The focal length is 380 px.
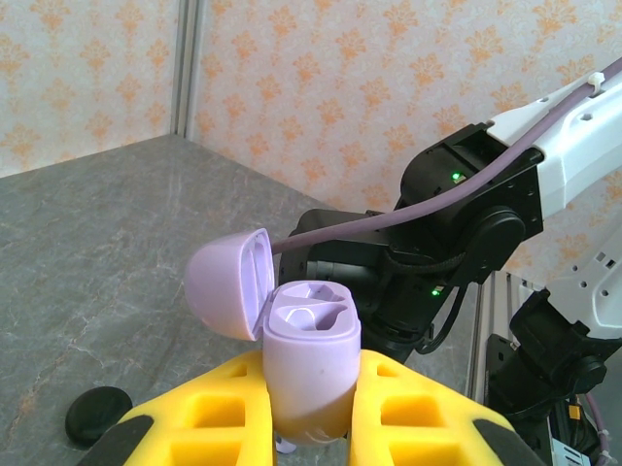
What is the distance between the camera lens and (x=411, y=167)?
0.263 m

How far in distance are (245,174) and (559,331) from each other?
1.937 feet

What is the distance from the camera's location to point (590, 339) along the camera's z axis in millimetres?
358

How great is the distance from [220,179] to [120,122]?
0.232m

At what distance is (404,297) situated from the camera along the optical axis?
0.263 metres

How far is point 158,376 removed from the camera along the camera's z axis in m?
0.368

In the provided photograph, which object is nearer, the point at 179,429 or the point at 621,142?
the point at 179,429

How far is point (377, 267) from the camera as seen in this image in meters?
0.249

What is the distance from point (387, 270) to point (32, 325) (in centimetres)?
35.6

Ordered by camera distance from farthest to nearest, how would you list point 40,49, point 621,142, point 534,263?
point 534,263 → point 40,49 → point 621,142

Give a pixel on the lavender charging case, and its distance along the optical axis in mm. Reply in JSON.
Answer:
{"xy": [309, 340], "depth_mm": 70}

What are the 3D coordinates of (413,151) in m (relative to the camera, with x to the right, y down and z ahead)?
(0.198, -0.151, 0.705)

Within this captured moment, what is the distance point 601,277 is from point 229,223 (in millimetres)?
479

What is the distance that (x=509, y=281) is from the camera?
69.6 cm

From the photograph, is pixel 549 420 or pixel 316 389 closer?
pixel 316 389

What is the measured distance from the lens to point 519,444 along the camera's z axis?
5.6 centimetres

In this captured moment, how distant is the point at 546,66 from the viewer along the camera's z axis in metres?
0.574

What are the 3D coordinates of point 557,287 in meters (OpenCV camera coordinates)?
(0.257, 0.055, 0.388)
